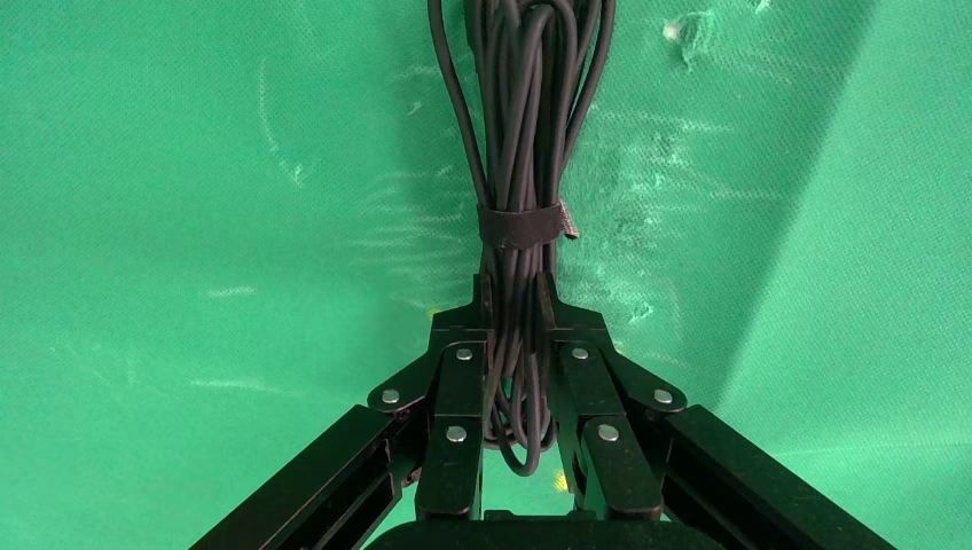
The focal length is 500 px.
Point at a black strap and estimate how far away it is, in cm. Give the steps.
Location: (511, 229)
Opposite edges: (480, 228), (564, 225)
Span in pixels = √((564 - 480)² + (228 - 225)²) = 84 px
Real span ≈ 2.5 cm
Distance from the camera = focal length × real span / span in pixels = 500 × 2.5 / 84 = 14.9 cm
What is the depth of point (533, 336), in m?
0.156
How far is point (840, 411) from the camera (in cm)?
20.0
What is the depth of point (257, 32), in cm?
16.1
